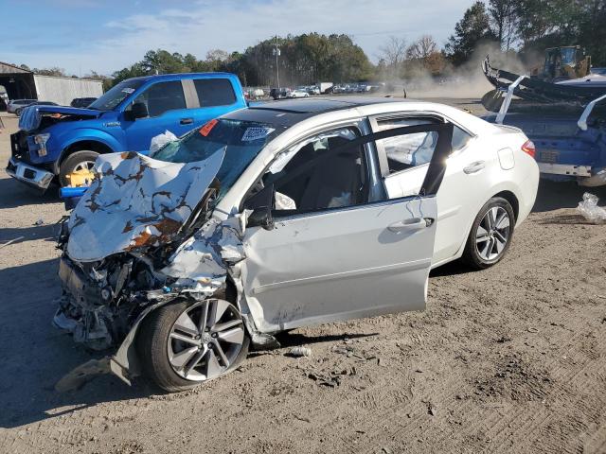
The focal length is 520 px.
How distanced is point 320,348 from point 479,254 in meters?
2.08

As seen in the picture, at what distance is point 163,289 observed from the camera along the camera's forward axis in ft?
10.3

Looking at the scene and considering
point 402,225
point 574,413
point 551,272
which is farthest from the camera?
point 551,272

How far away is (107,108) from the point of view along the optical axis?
9188mm

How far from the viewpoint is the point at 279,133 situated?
3.81 metres

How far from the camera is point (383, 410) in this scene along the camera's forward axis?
3.17 meters

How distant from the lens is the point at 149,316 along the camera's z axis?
10.5ft

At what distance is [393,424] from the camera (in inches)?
120

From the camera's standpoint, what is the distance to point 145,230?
3.32 m

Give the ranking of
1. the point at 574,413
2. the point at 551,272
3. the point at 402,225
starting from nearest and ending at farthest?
the point at 574,413 → the point at 402,225 → the point at 551,272

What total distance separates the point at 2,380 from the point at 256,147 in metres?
2.38

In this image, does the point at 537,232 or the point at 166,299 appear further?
the point at 537,232

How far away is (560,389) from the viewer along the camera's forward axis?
332 cm

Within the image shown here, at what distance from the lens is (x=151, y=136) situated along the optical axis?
9.06 metres

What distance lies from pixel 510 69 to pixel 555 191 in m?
47.0

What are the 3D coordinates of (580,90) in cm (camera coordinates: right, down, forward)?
(441, -217, 832)

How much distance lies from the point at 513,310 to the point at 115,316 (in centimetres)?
317

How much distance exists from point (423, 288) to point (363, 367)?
714 mm

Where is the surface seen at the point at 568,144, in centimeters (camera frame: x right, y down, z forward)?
(384, -120, 757)

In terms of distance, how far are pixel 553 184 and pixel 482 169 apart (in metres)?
5.23

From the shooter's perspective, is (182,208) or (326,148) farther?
(326,148)

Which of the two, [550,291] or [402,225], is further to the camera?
[550,291]

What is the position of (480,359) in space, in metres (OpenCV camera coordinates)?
(1.25, 0.94, 3.70)
